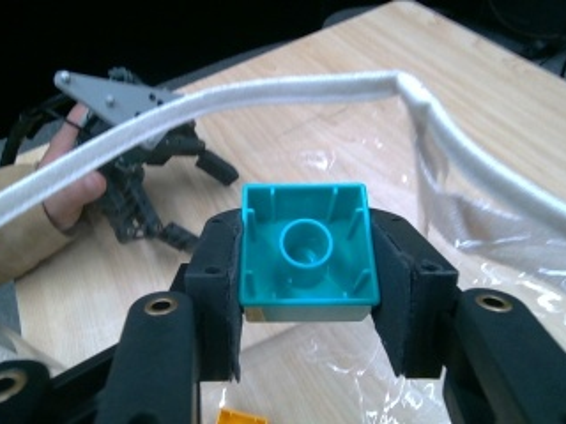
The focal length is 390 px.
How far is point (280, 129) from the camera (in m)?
0.423
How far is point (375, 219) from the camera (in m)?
0.096
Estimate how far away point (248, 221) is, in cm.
9.9
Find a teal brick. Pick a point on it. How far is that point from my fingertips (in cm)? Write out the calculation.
Where the fingertips would meet: pixel (300, 234), depth ≈ 11.2 cm
Teal brick: pixel (306, 253), depth ≈ 10.8 cm
Forward = object depth - fingertip depth = 10.8 - 11.2 = -0.4 cm
Right of the fingertips ≈ 0.2 cm
Down from the fingertips ≈ 0.5 cm
Distance = √(forward² + right² + down²) = √((-0.4)² + 0.2² + 0.5²) = 0.7 cm
